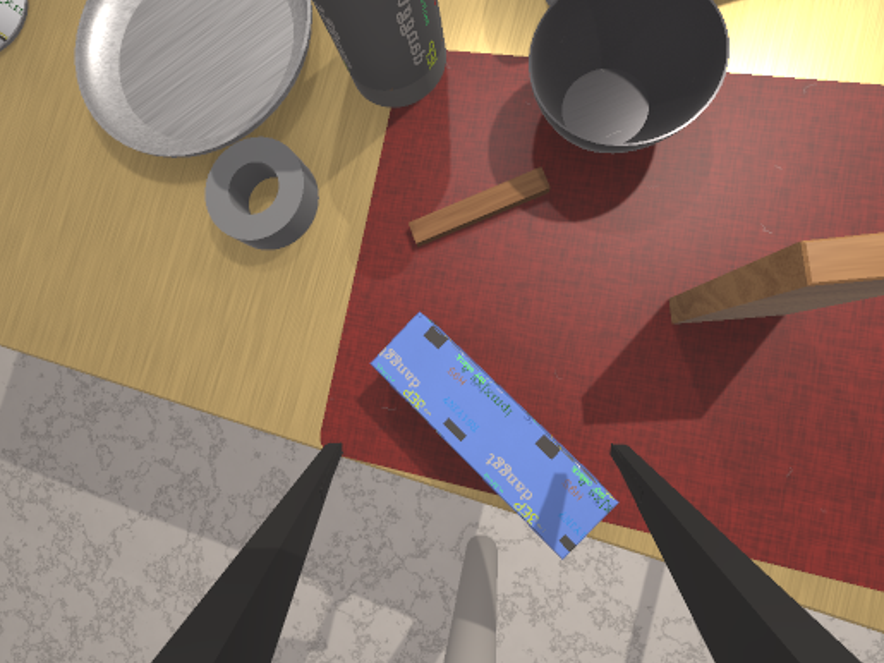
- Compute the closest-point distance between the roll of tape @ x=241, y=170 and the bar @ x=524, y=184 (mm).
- 62 millimetres
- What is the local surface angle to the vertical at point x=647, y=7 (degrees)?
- 26 degrees
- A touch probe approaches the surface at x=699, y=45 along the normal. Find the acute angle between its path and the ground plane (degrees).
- 24 degrees
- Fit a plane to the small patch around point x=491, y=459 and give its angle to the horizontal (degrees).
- 0 degrees
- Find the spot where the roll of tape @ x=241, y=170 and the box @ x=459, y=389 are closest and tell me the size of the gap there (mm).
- 98 millimetres
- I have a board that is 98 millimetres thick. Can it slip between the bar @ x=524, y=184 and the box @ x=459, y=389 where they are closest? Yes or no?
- No
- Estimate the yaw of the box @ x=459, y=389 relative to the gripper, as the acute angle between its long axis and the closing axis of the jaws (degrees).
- 44 degrees
